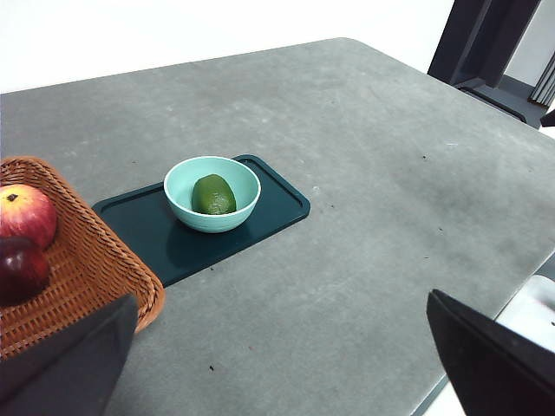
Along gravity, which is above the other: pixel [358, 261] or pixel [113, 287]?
Pixel [113, 287]
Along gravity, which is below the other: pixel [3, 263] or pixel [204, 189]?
Pixel [204, 189]
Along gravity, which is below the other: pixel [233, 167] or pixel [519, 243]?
Pixel [519, 243]
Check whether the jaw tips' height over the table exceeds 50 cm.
No
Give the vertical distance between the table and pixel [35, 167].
6.2 cm
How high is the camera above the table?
38.2 cm
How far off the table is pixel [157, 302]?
6.2 cm
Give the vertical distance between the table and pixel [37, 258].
5.5 cm
